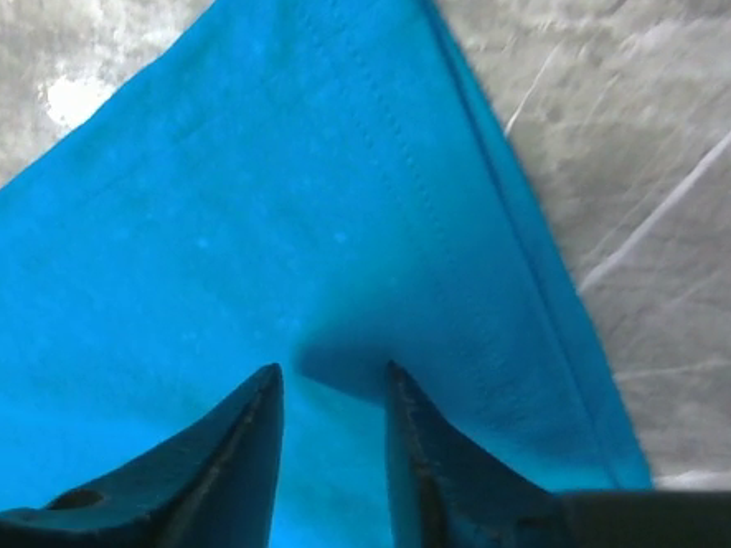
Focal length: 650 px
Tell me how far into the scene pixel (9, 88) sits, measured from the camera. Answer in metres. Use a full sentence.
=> The camera sees pixel (9, 88) at a depth of 0.143 m.
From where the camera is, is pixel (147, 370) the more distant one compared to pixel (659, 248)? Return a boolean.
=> True
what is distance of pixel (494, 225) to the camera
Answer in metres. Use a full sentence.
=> From the lens, pixel (494, 225) is about 0.127 m away.
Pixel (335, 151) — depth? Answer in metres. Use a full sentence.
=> The depth of pixel (335, 151) is 0.130 m.
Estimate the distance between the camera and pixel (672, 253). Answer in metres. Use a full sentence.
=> Pixel (672, 253) appears at a camera distance of 0.123 m.
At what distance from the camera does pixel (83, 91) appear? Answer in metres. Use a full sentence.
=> The distance from the camera to pixel (83, 91) is 0.139 m.
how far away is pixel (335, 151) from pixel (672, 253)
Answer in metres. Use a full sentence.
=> From pixel (672, 253) to pixel (335, 151) it is 0.067 m.
